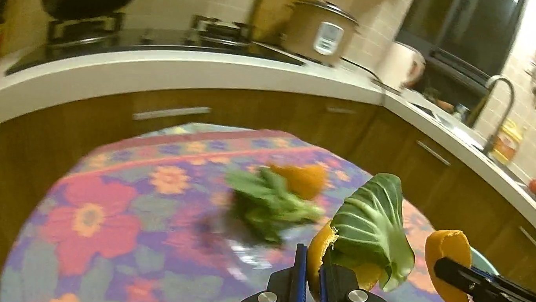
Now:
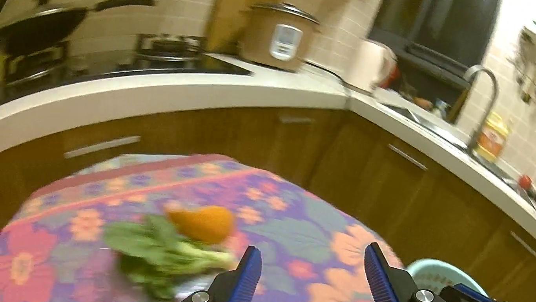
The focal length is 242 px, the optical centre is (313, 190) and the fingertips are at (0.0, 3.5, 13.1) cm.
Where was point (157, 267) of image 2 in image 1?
[272, 210]
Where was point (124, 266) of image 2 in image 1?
[238, 209]
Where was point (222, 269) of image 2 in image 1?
[312, 222]
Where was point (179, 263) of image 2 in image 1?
[286, 210]
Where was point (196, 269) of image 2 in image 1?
[296, 217]
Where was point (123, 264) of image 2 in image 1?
[237, 207]
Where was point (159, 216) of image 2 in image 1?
[268, 170]
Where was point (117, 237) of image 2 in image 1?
[236, 182]
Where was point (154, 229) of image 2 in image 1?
[267, 179]
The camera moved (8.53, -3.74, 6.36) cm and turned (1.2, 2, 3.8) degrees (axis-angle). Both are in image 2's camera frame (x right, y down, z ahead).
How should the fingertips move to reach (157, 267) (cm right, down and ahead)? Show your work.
In image 1: (272, 210)
Lens distortion: too large to triangulate
Depth ≈ 16.6 cm
Right of the camera ≈ -13.2 cm
Down from the camera ≈ 6.5 cm
From the fingertips = (right, down, depth) − fingertips = (-13.2, 6.5, 16.6) − (0.0, 3.5, 13.1) = (-13.2, 3.0, 3.5) cm
Is that point where the fingertips would close? no
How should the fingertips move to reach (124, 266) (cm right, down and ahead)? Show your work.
In image 1: (238, 209)
Lens distortion: too large to triangulate
Depth ≈ 15.1 cm
Right of the camera ≈ -16.1 cm
Down from the camera ≈ 6.5 cm
From the fingertips = (right, down, depth) − fingertips = (-16.1, 6.5, 15.1) − (0.0, 3.5, 13.1) = (-16.1, 3.0, 2.0) cm
Is that point where the fingertips would close? no
